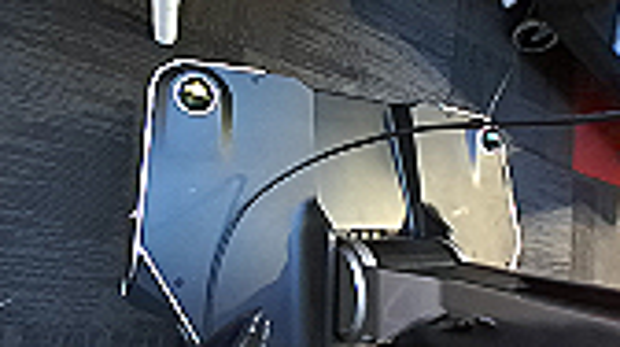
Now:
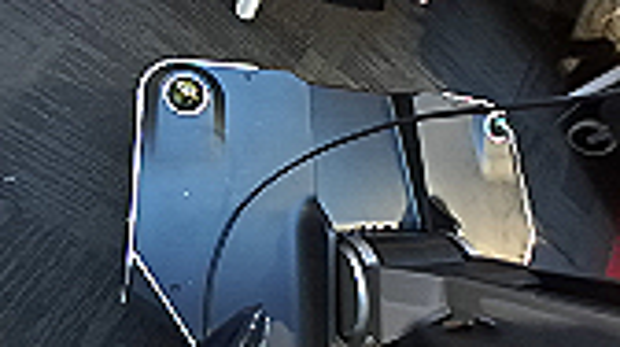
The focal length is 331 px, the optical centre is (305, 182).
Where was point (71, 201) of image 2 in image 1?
[62, 254]
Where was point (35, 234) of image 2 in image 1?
[31, 295]
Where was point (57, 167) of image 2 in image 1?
[39, 223]
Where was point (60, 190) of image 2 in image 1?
[48, 245]
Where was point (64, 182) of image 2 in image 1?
[50, 237]
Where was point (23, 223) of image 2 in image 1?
[17, 286]
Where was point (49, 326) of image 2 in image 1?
out of view
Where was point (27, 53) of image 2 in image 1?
out of view
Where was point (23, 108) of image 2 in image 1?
out of view
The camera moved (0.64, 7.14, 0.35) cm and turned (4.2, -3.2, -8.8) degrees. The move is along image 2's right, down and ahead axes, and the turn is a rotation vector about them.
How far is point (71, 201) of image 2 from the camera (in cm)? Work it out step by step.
In image 1: (62, 254)
Lens distortion: small
Corrected for the turn = (62, 254) rotated by (-4.2, 3.2, 8.8) degrees = (77, 240)
Parallax in y = 240 - 201 = 39 px
Pixels from centre = 240 - 182 = 58 px
Depth = (focal length * move down - pixels from centre * move ahead) / parallax = (331 * 7.14 - 58 * 0.35) / 39 = (2363.34 - 20.3) / 39 = 2343.04 / 39 = 60.1 cm
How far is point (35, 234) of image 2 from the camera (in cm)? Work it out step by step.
In image 1: (31, 295)
Lens distortion: small
Corrected for the turn = (31, 295) rotated by (-4.2, 3.2, 8.8) degrees = (40, 275)
Parallax in y = 275 - 234 = 41 px
Pixels from centre = 275 - 182 = 93 px
Depth = (focal length * move down - pixels from centre * move ahead) / parallax = (331 * 7.14 - 93 * 0.35) / 41 = (2363.34 - 32.55) / 41 = 2330.79 / 41 = 56.8 cm
